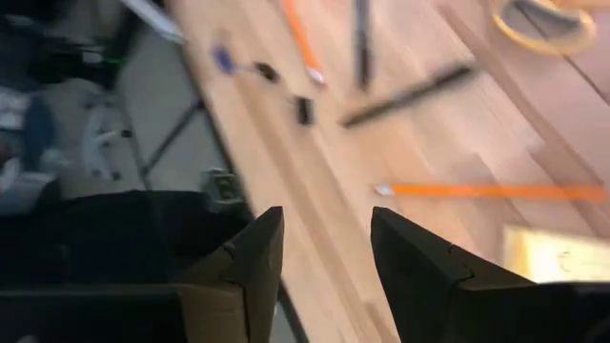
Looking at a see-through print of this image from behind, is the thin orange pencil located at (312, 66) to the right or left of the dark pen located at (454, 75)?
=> right
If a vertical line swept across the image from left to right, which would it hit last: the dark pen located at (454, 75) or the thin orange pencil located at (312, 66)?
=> the dark pen
